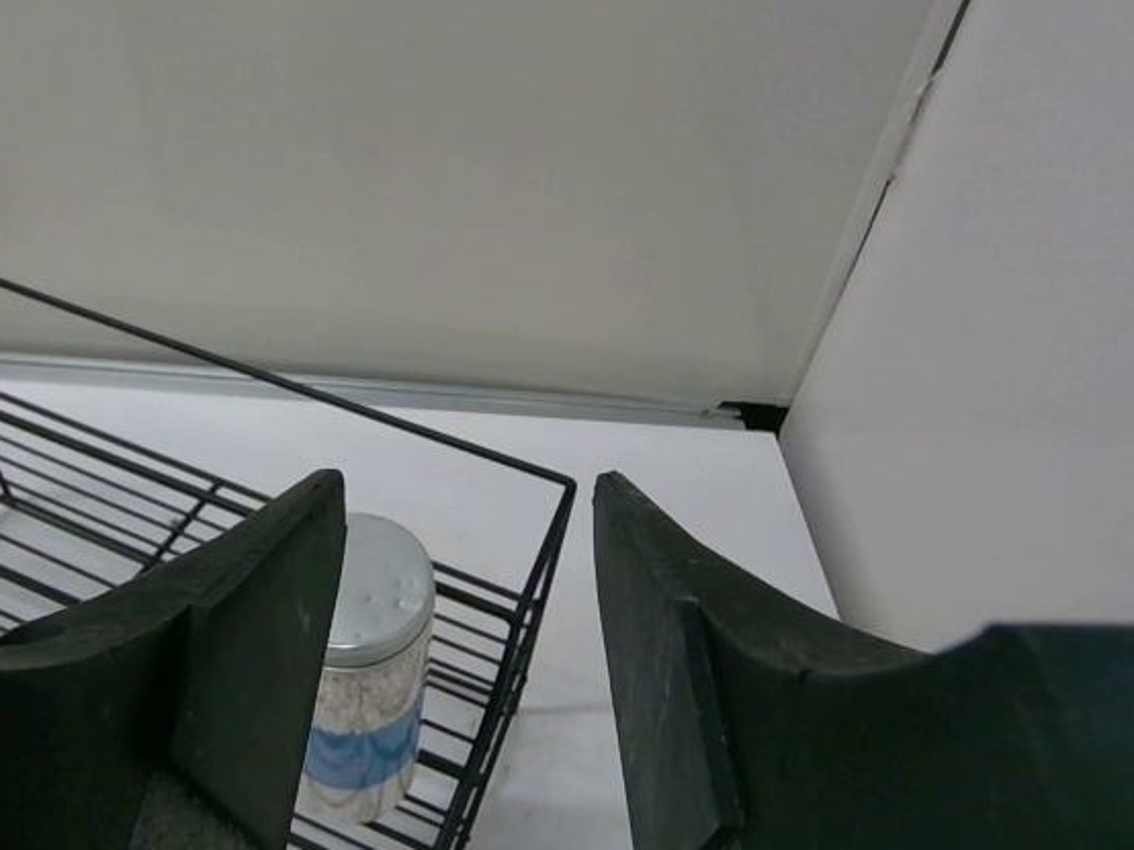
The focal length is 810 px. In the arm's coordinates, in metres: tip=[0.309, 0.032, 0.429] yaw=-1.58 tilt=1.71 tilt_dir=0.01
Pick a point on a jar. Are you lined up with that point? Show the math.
Jar: at (363, 744)
Where the gripper would land if lowered vertically: below the image
Offset right in the image ≈ -0.030 m
Offset up in the image ≈ 0.038 m
Image right, in the arm's axes = (cos(yaw), sin(yaw)) = (cos(-1.58), sin(-1.58)) = (-0.009, -1.000)
Image up, in the arm's axes = (-sin(yaw), cos(yaw)) = (1.000, -0.009)
Move = offset right × image right + offset up × image up = -0.030 × (-0.009, -1.000) + 0.038 × (1.000, -0.009) = (0.038, 0.030) m
New position = tip + move = (0.309, 0.032) + (0.038, 0.030) = (0.347, 0.062) m
Length of the move = √(0.038² + 0.030²) = 0.048 m
Lined up (within 0.02 m)? 0.048 ≥ 0.02, so no
